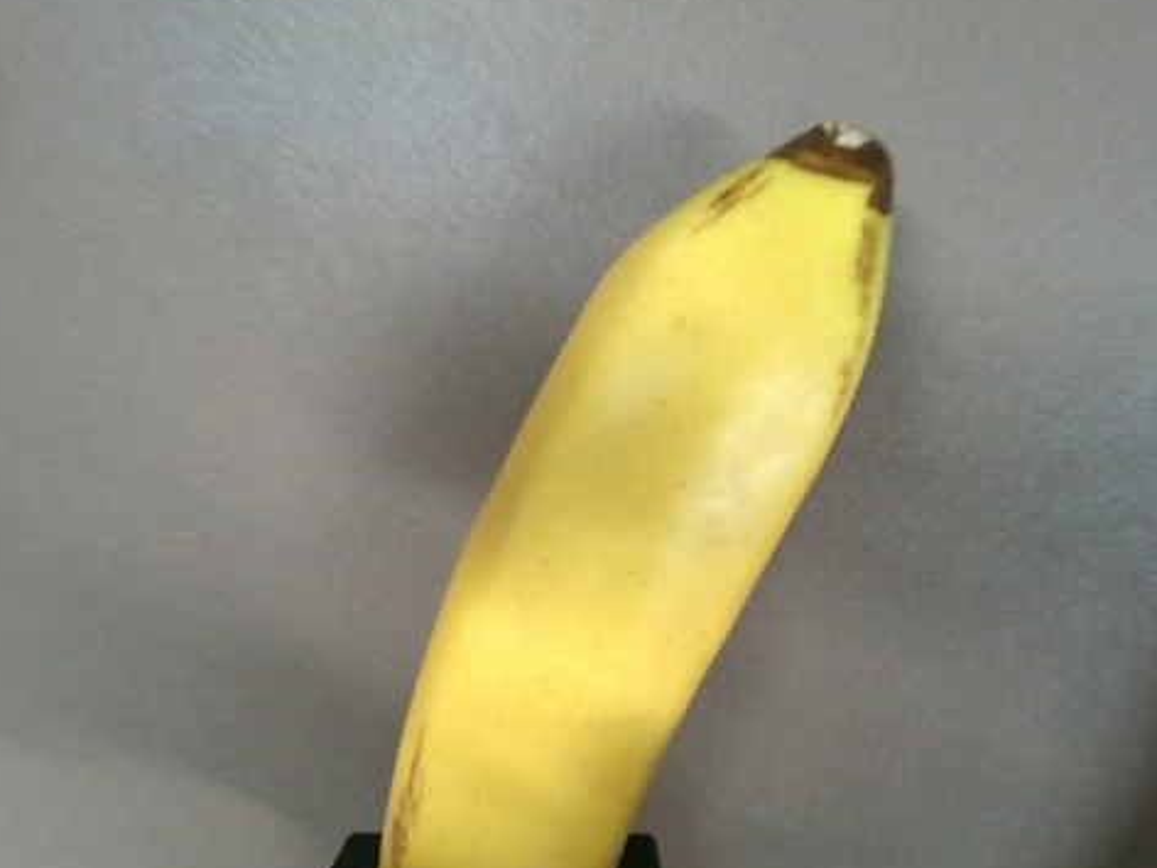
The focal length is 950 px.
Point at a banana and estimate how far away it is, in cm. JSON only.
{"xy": [682, 422], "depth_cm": 11.2}
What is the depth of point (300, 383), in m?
0.160
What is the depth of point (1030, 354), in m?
0.146
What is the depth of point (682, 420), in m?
0.112
